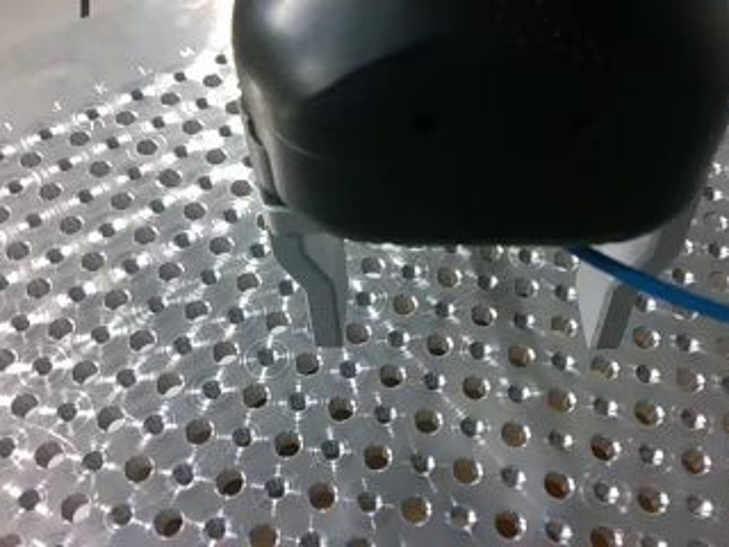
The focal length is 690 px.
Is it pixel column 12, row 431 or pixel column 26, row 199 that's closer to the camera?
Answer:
Pixel column 12, row 431.
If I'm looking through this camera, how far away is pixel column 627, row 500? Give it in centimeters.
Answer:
20 cm.
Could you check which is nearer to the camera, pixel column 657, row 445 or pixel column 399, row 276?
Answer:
Pixel column 657, row 445.
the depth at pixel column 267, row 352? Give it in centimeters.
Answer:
24 cm.
